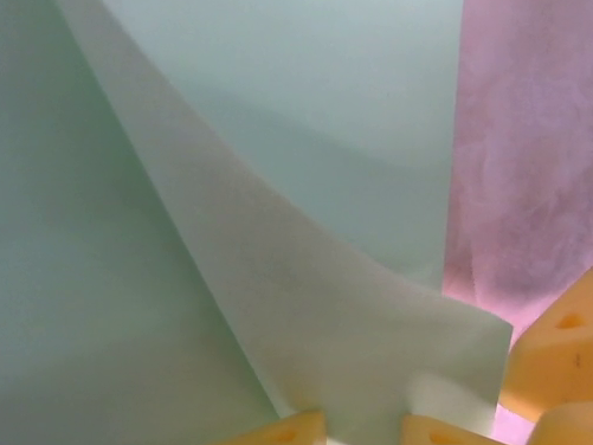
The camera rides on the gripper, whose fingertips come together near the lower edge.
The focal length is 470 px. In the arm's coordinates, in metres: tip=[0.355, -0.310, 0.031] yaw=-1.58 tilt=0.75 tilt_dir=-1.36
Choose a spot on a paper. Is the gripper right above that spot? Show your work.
Paper: pixel (340, 337)
Where the gripper would land: (350, 425)
Offset right in the image ≈ 0.001 m
Offset up in the image ≈ 0.019 m
Image right, in the arm's axes = (cos(yaw), sin(yaw)) = (cos(-1.58), sin(-1.58)) = (-0.009, -1.000)
Image up, in the arm's axes = (-sin(yaw), cos(yaw)) = (1.000, -0.009)
Move = offset right × image right + offset up × image up = 0.001 × (-0.009, -1.000) + 0.019 × (1.000, -0.009) = (0.019, -0.001) m
Goal = tip + move = (0.355, -0.310) + (0.019, -0.001) = (0.374, -0.311) m
Length of the move = √(0.019² + (-0.001)²) = 0.019 m
Lined up (within 0.02 m)? 0.019 < 0.02, so yes
